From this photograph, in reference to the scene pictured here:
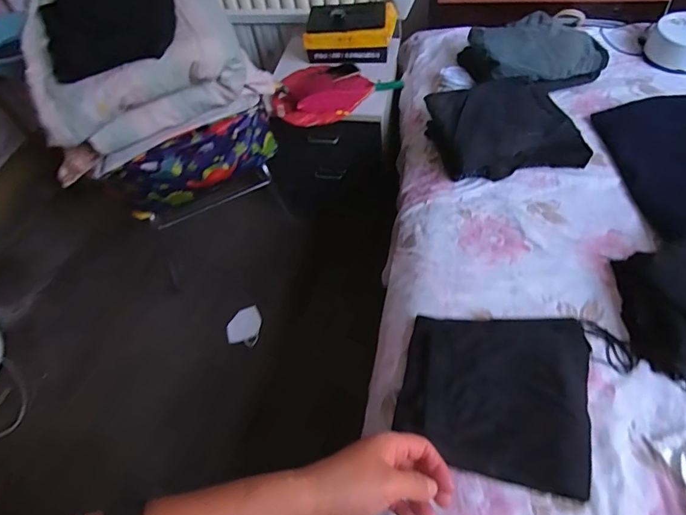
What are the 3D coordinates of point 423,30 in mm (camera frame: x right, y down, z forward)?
(307, -864, 1645)

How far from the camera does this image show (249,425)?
1.69 metres

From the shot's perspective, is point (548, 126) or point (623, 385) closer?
point (623, 385)

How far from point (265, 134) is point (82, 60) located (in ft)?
1.62

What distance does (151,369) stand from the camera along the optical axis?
162.7cm

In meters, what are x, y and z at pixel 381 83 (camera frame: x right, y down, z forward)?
(0.124, -0.562, 1.399)

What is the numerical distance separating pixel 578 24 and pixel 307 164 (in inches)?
42.04

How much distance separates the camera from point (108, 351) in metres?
1.64

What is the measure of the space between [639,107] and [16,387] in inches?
83.14

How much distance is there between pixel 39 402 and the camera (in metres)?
1.54

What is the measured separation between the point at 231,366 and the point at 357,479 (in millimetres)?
1410

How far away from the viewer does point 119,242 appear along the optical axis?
1.80 m

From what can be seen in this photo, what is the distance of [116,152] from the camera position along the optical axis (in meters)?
1.11

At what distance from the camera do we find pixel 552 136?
1123mm

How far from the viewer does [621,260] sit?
0.99 meters

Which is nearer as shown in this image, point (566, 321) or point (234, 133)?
point (566, 321)

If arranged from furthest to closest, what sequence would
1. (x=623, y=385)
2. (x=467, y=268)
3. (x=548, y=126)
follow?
(x=548, y=126) → (x=467, y=268) → (x=623, y=385)

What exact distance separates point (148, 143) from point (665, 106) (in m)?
1.44

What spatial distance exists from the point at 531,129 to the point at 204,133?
85.6 cm

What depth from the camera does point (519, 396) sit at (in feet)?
2.63

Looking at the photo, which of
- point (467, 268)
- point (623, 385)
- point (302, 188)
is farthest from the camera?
point (302, 188)

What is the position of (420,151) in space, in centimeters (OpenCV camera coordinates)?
(23.1, -31.5, 129.1)
